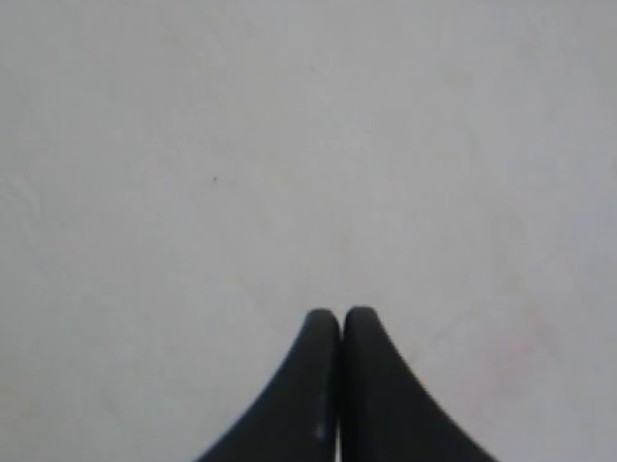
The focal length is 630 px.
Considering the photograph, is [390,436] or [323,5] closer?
[390,436]

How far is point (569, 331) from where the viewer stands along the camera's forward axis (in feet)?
0.990

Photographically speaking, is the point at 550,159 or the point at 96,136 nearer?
the point at 96,136

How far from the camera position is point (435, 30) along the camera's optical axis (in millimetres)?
254

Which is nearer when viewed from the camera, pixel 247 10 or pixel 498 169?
pixel 247 10

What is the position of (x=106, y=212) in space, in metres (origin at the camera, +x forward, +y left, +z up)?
(0.233, 0.072, 0.007)

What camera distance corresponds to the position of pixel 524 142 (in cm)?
27.6

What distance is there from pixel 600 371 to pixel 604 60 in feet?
0.493

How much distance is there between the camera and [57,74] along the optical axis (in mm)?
219

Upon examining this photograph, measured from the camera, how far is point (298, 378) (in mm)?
91

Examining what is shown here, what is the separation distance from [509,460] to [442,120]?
16.5 cm

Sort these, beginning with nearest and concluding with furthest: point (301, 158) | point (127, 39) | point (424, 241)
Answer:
point (127, 39) → point (301, 158) → point (424, 241)

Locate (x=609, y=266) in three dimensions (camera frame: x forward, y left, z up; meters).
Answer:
(0.301, -0.145, -0.017)

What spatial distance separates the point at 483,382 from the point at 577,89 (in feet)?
0.459

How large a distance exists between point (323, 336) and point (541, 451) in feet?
0.821

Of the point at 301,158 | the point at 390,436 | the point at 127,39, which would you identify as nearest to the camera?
the point at 390,436

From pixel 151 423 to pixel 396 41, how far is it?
17.7cm

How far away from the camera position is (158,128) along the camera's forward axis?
9.11 inches

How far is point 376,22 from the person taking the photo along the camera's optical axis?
24.7 cm

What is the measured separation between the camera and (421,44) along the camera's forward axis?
254 mm

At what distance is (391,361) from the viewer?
96mm

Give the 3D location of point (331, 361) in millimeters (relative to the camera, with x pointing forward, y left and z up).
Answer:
(96, -3, -19)

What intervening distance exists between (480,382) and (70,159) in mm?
198
